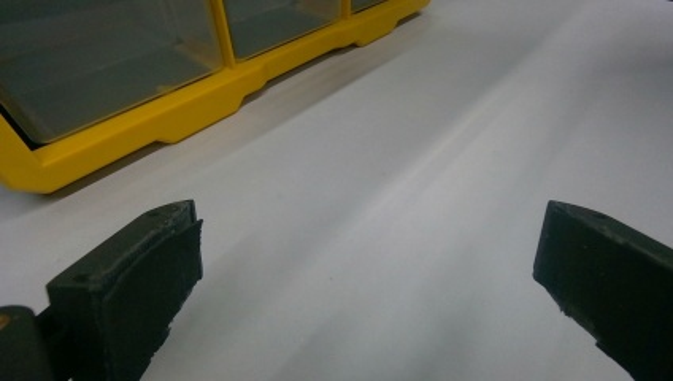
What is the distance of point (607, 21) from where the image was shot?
0.361m

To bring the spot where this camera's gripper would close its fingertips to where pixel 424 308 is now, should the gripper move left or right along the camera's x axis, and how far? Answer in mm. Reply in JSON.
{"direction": "right", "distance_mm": 28}

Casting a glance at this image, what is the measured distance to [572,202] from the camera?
18.7 cm

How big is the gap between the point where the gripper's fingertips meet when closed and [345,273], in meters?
0.053

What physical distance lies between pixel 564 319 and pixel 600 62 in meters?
0.264

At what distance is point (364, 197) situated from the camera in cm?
18.9

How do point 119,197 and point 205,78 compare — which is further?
point 205,78

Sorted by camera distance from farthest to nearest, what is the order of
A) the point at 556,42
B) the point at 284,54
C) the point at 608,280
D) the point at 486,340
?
the point at 556,42 → the point at 284,54 → the point at 486,340 → the point at 608,280

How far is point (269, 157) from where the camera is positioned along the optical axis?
0.211 m

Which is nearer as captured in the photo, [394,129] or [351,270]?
[351,270]

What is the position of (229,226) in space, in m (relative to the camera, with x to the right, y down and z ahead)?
(-0.054, 0.018, 0.175)

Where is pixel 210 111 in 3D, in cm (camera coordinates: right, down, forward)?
(-8.2, -5.1, 22.3)

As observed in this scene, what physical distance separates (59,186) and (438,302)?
196mm

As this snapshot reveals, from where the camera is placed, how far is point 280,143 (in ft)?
0.721

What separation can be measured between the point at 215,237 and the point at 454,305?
11.6 cm

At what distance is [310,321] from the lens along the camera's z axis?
0.142 meters

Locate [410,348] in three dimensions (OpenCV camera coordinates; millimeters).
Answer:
(29, 62, 134)

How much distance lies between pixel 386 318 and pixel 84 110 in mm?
184

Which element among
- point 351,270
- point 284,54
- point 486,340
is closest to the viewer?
point 486,340

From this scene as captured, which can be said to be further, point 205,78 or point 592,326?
point 205,78

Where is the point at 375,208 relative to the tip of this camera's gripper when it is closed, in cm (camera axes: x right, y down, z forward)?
(1.1, 0.2, 7.0)

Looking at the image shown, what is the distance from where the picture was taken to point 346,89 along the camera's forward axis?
0.266 meters

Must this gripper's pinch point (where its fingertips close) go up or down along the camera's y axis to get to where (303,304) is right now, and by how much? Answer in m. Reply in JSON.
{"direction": "down", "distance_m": 0.041}

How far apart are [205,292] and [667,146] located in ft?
0.942

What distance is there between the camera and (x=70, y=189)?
0.623 feet

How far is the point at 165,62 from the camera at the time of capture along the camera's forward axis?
0.652 ft
